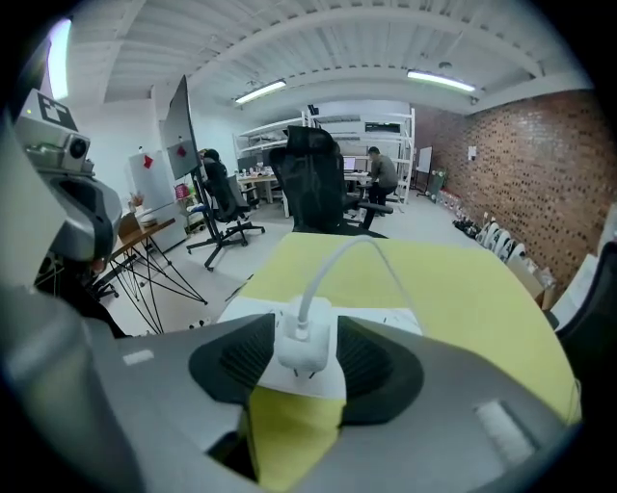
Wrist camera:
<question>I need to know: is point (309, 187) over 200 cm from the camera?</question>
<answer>No.</answer>
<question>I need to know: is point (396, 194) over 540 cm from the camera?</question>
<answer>No.</answer>
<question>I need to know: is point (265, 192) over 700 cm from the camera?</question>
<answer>No.</answer>
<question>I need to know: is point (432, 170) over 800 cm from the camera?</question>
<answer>No.</answer>
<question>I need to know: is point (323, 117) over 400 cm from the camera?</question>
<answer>No.</answer>
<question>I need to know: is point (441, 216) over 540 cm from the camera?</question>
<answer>No.</answer>
